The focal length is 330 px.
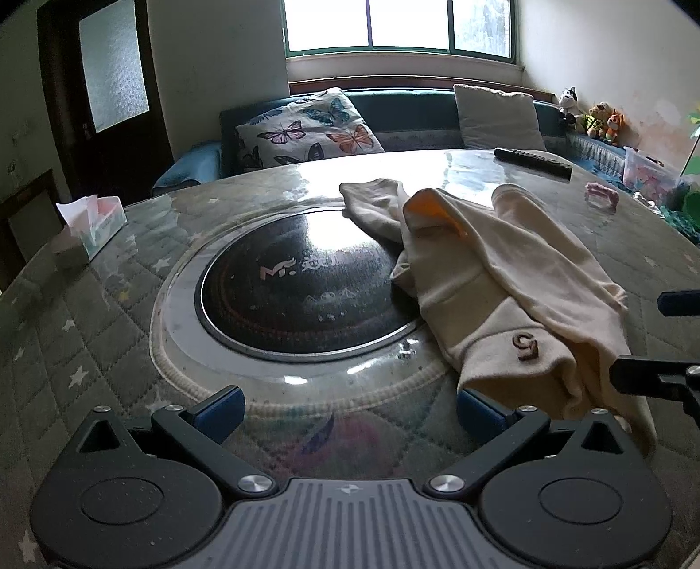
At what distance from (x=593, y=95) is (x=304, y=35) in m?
2.202

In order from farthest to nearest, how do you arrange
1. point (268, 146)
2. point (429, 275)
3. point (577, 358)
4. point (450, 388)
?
point (268, 146) > point (429, 275) > point (450, 388) > point (577, 358)

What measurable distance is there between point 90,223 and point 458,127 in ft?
6.550

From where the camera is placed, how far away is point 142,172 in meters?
1.807

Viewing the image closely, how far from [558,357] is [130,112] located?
266.1 centimetres

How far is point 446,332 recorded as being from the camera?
0.208m

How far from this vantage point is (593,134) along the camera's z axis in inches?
64.23

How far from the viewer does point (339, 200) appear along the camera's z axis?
0.430 meters

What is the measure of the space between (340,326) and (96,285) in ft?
1.043

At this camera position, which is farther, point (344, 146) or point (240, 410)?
point (344, 146)

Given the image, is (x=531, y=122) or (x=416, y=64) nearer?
(x=531, y=122)

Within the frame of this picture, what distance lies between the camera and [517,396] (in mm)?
149

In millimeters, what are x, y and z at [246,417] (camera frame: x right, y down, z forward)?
(-63, 79, 181)

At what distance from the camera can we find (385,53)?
210.6 cm

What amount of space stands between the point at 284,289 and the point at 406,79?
2307mm

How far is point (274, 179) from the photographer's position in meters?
0.524

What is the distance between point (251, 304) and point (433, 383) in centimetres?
16.4

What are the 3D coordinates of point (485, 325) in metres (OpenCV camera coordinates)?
(0.082, 0.024, 0.188)

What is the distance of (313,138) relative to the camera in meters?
1.451

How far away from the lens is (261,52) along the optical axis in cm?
151.8

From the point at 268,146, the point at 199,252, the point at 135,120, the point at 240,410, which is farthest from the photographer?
the point at 135,120

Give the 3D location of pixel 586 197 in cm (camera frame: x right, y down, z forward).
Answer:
(39.2, -15.3, 43.6)
